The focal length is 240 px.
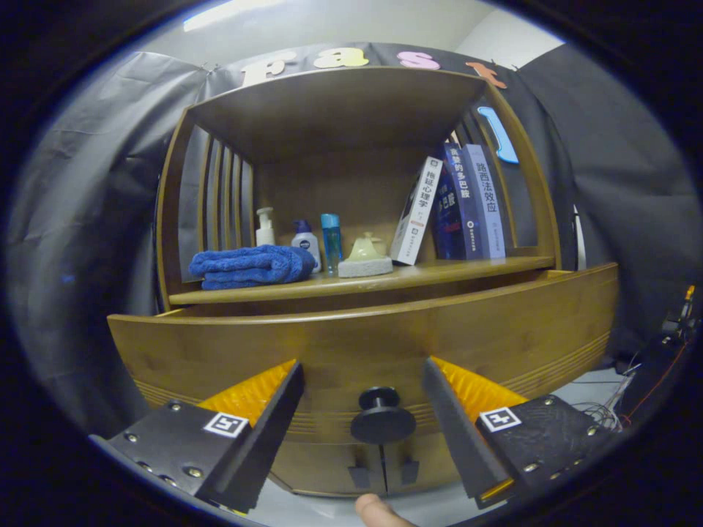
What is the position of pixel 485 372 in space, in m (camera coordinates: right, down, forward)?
(0.104, 0.097, 0.148)

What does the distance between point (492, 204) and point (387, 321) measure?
36.5 centimetres

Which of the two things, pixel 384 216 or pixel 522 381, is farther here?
pixel 384 216

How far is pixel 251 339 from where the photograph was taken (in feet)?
0.481

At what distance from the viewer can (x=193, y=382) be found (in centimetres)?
14.9

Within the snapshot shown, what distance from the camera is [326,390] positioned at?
5.78 inches

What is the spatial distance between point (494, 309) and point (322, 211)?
54.2 centimetres

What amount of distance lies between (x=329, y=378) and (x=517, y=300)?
0.152 metres

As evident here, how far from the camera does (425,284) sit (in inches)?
9.82

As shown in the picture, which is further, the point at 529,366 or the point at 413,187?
the point at 413,187

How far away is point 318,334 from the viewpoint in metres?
0.146

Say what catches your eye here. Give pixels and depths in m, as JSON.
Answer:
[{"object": "countertop", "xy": [445, 272], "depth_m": 0.254}, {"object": "dark round knob", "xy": [381, 417], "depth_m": 0.111}, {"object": "grey dish", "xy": [365, 258], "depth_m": 0.312}, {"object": "folded blue towel", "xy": [251, 266], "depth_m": 0.312}]

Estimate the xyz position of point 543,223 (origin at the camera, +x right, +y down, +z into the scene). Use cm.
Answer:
(26.7, -6.8, 25.3)

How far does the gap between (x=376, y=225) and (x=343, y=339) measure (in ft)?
1.652

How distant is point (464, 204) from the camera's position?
0.403 m

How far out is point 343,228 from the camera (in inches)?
24.31

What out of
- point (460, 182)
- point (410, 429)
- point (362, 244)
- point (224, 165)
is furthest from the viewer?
point (224, 165)

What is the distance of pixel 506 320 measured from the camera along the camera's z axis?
14.7 cm
